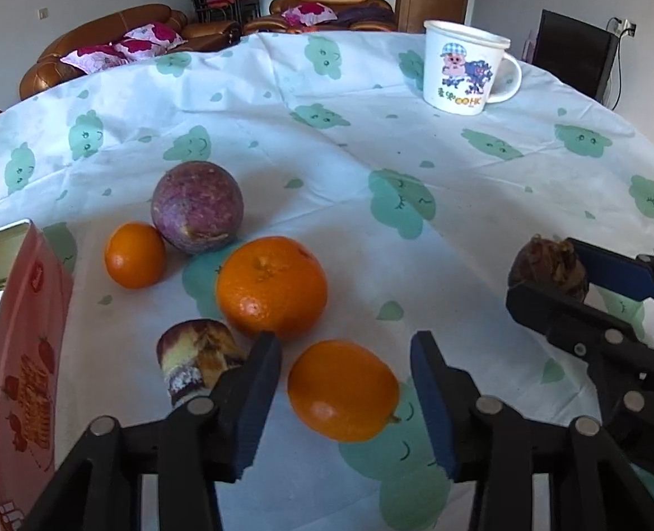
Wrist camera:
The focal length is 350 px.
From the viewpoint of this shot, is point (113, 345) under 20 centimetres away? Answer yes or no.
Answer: Yes.
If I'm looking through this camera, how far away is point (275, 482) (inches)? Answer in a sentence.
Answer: Along the camera's viewing axis, point (275, 482) is 4.2 inches out.
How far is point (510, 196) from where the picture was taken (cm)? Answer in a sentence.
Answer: From the viewpoint of this photo, point (510, 196) is 22.8 centimetres away.
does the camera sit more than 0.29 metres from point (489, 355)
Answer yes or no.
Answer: No.
